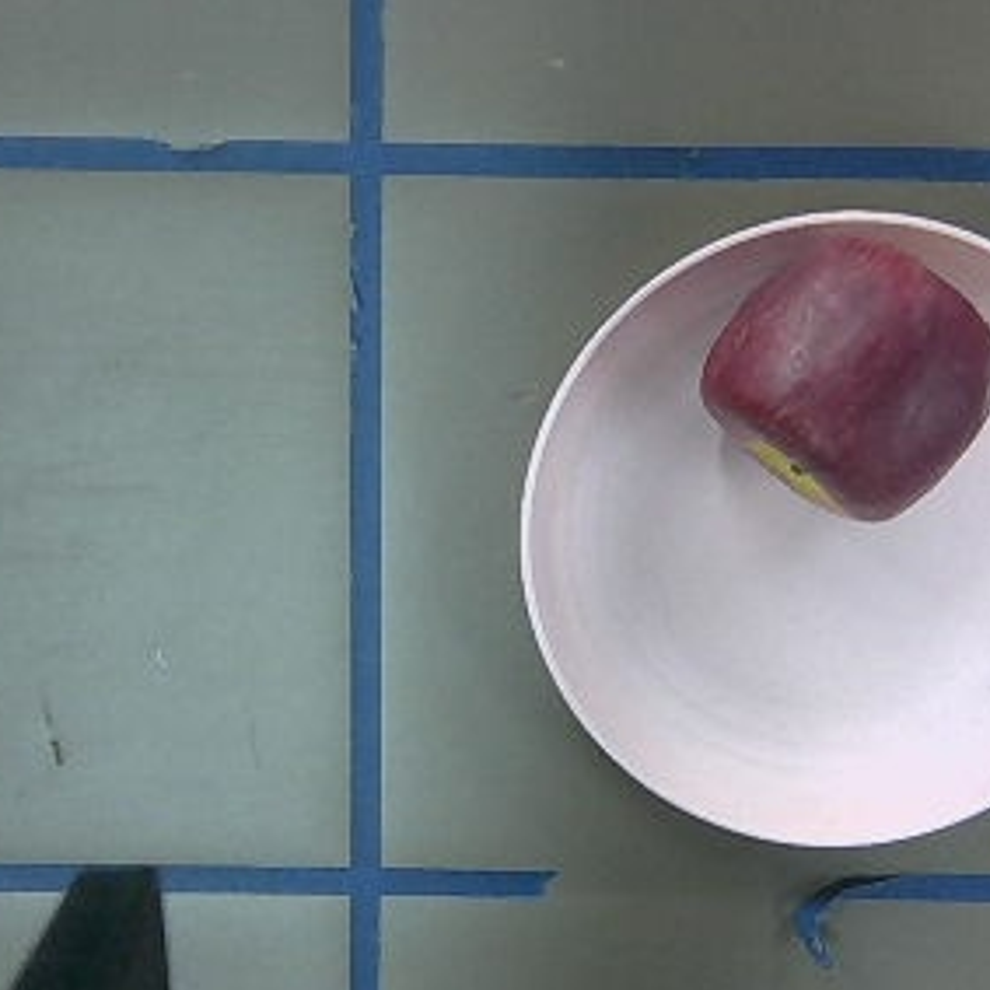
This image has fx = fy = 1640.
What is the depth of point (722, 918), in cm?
54.8
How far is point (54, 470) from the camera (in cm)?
51.5
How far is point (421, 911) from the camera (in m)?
0.546
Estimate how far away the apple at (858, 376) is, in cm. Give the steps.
True span ≈ 7.2 cm
Edges: (757, 290), (957, 460)
Span in the image = √((957 - 757)² + (460 - 290)²) = 262 px
Depth = focal length · true span / span in the image = 1640 · 7.2 / 262 = 45.1 cm
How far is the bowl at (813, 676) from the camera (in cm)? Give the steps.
True span ≈ 19.6 cm
Edges: (844, 211), (844, 844)
Span in the image = 844 - 211 = 633 px
Depth = focal length · true span / span in the image = 1640 · 19.6 / 633 = 50.8 cm
